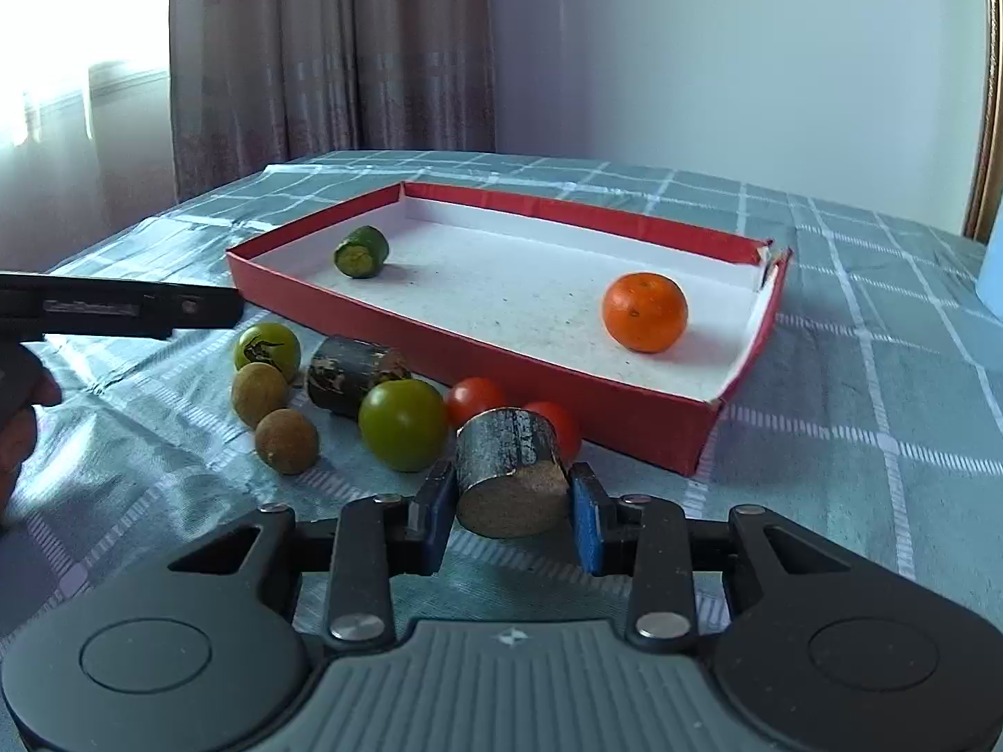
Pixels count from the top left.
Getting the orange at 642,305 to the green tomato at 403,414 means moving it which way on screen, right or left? left
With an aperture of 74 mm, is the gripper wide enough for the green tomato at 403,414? yes
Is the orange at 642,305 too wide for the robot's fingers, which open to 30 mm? yes
